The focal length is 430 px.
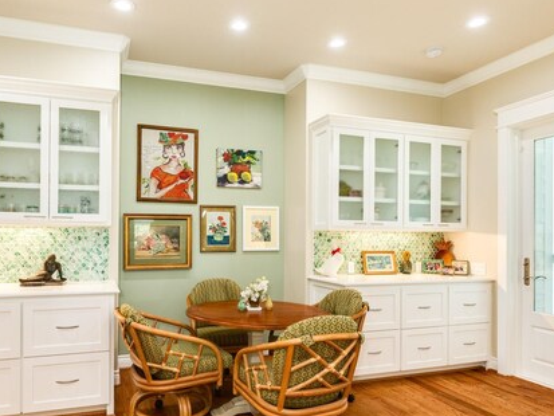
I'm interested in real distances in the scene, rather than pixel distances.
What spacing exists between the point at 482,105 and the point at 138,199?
11.8 ft

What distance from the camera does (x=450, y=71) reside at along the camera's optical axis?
4735 millimetres

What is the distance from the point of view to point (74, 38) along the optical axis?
3457mm

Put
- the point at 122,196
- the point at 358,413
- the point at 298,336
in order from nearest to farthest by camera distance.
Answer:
the point at 298,336
the point at 358,413
the point at 122,196

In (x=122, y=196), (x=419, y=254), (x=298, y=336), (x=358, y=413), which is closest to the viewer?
(x=298, y=336)

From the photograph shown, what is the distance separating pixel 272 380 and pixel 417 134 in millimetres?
3198

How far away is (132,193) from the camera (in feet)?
13.2

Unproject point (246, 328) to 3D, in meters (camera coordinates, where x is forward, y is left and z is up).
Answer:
(2.70, 0.20, -0.78)

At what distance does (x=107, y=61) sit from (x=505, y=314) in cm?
434

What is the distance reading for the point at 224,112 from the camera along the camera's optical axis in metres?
4.49

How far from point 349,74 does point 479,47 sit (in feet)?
3.79

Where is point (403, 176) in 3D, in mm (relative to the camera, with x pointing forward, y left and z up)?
(4500, -1247, 306)

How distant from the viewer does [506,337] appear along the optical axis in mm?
4294

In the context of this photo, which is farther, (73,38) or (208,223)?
(208,223)

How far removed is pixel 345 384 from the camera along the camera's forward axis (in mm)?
2369

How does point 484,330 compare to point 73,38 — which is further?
point 484,330

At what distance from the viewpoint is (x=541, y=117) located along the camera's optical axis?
4.09 metres

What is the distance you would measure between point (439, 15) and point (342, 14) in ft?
2.45

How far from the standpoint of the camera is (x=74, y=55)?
3.48 meters

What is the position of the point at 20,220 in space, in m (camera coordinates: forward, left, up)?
(2.98, 1.91, -0.09)

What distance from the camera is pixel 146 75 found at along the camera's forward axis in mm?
4162

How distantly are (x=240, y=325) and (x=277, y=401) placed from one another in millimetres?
598

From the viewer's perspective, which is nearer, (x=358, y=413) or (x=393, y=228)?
(x=358, y=413)
